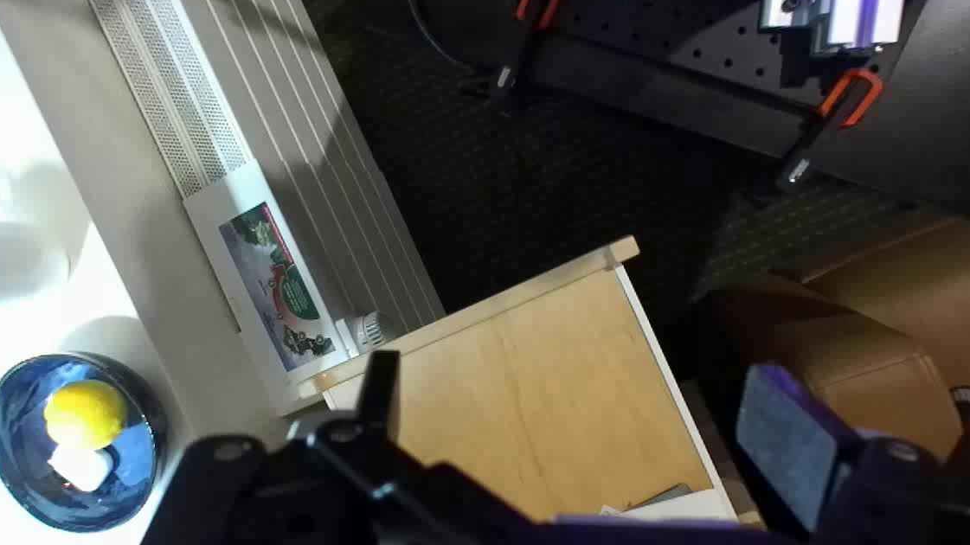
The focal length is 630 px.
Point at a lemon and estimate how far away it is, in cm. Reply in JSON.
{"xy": [84, 410], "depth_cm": 60.3}
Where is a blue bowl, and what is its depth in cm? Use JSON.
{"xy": [72, 509], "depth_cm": 64.4}
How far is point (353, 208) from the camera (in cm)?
99.6
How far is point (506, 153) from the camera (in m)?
1.314
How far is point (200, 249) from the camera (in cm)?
80.1
